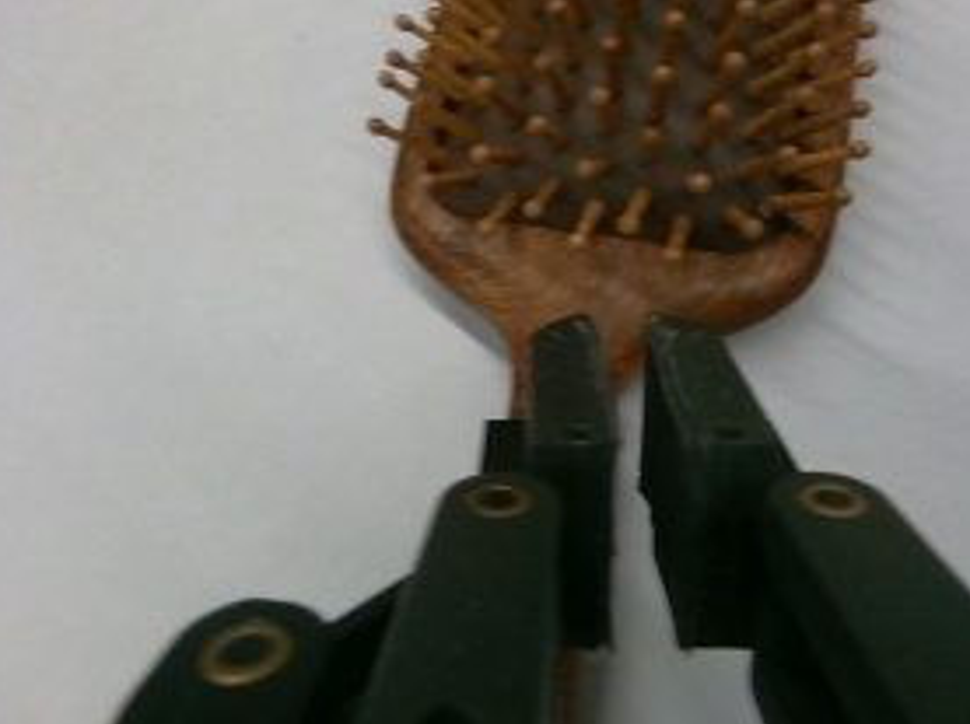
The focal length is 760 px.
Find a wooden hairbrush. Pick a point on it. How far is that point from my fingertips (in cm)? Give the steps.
Where the fingertips would meet: at (612, 376), depth: about 11.2 cm
Wooden hairbrush: at (628, 148), depth: about 13.2 cm
Ahead = object depth - fingertip depth = 13.2 - 11.2 = 2.0 cm
Right of the fingertips: about 0.4 cm
Down from the fingertips: about -3.8 cm
Distance = sqrt(ahead^2 + right^2 + down^2) = sqrt(2.0^2 + 0.4^2 + (-3.8)^2) = 4.3 cm
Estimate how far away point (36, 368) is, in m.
0.16
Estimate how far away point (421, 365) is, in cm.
14.7
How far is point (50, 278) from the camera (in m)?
0.16
